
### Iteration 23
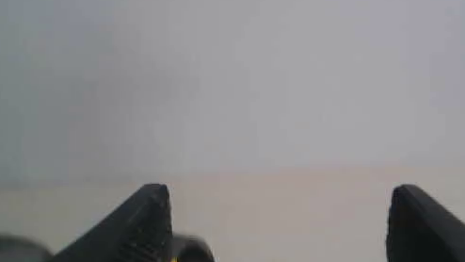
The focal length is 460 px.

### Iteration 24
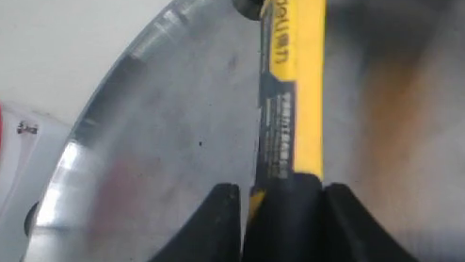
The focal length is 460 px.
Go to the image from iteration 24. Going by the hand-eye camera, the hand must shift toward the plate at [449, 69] up.
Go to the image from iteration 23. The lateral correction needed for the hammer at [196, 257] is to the left.
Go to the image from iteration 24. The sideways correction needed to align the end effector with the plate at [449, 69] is 0.056 metres right.
